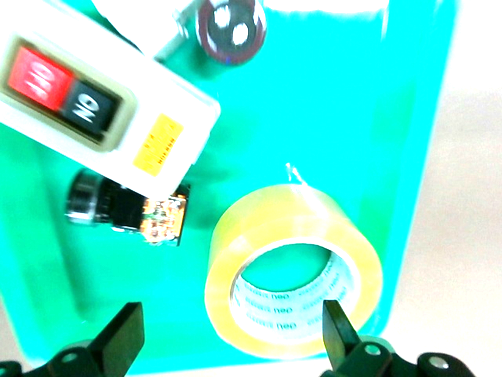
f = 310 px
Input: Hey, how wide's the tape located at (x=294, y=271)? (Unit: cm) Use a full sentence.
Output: Edge to edge, the tape located at (x=294, y=271) spans 10.6 cm.
